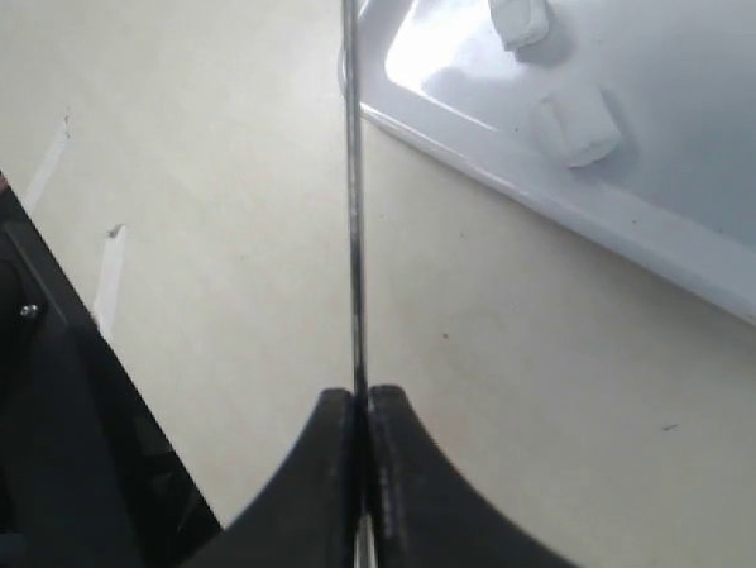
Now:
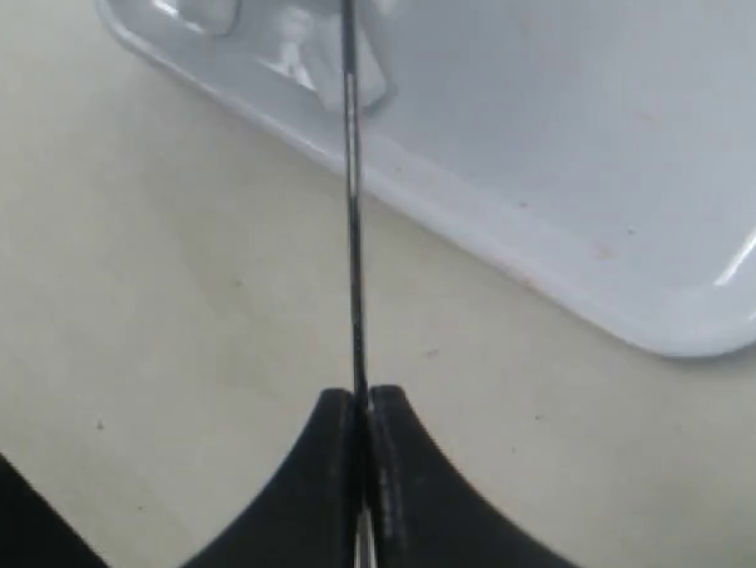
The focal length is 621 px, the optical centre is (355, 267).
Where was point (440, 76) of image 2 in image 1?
[686, 128]
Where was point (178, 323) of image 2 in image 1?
[379, 372]
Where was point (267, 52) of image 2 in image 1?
[495, 114]
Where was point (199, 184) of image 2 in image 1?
[414, 237]
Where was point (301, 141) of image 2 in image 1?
[525, 193]
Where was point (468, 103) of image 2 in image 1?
[719, 153]
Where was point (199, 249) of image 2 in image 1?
[407, 300]
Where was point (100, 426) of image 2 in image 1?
hidden
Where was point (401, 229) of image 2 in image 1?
[632, 285]
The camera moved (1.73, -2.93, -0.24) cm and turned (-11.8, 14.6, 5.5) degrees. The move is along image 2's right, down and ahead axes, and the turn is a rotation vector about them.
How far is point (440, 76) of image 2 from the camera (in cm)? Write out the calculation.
Same point in image 1: (686, 128)
Lens distortion: small
Without the rotation = (686, 128) rotated by (11.8, -14.6, -5.5) degrees = (499, -18)
Parallax in y = -18 − 76 = -94 px
Pixels from centre = -18 − 267 = -285 px
Depth = (focal length × move down − pixels from centre × move ahead) / parallax = (621 × (-2.93) − (-285) × (-0.24)) / (-94) = (-1819.53 − 68.4) / (-94) = -1887.93 / (-94) = 20.1 cm
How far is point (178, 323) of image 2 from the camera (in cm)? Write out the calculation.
Same point in image 1: (379, 372)
Lens distortion: small
Without the rotation = (379, 372) rotated by (11.8, -14.6, -5.5) degrees = (223, 248)
Parallax in y = 248 − 323 = -75 px
Pixels from centre = 248 − 267 = -19 px
Depth = (focal length × move down − pixels from centre × move ahead) / parallax = (621 × (-2.93) − (-19) × (-0.24)) / (-75) = (-1819.53 − 4.56) / (-75) = -1824.09 / (-75) = 24.3 cm
